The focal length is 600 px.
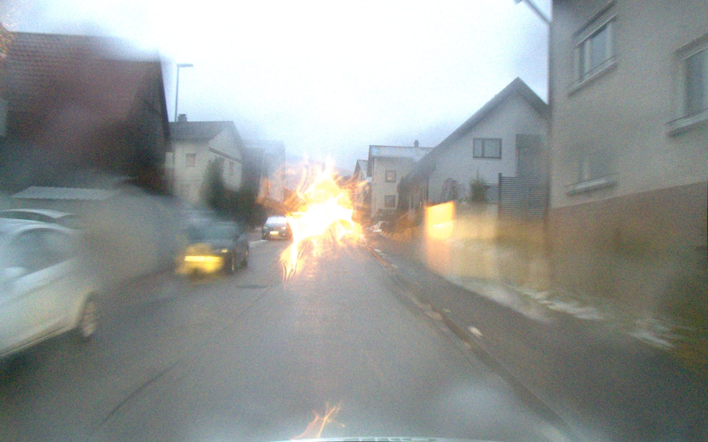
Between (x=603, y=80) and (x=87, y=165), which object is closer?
(x=603, y=80)

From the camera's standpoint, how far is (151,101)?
23.5 meters

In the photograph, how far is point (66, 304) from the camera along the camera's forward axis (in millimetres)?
6662

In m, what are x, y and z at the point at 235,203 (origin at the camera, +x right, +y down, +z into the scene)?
(-10.62, -1.12, 51.05)

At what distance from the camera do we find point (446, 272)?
16.0 metres

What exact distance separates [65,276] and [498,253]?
15.6 metres

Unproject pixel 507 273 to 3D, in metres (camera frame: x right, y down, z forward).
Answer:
(3.62, 1.30, 14.56)

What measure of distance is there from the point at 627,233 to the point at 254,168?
56.6 meters

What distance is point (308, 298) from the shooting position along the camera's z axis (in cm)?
1132

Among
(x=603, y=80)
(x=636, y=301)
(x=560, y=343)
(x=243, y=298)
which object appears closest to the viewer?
(x=560, y=343)

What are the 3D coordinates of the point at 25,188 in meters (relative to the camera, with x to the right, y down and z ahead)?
(-11.73, -0.98, 20.90)

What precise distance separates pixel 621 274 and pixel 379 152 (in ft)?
194

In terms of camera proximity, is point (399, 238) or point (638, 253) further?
point (399, 238)

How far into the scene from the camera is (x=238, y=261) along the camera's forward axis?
1590cm

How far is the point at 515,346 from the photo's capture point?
672cm

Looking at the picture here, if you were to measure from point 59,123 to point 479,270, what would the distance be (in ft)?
47.9

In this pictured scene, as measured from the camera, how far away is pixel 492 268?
16.0m

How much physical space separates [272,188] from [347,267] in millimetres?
60235

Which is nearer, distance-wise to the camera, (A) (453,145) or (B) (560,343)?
(B) (560,343)

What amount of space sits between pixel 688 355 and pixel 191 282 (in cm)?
1207

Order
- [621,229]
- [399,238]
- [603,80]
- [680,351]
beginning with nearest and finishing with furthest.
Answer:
1. [680,351]
2. [621,229]
3. [603,80]
4. [399,238]

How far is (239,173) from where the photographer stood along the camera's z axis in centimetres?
5486

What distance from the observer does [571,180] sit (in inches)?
581
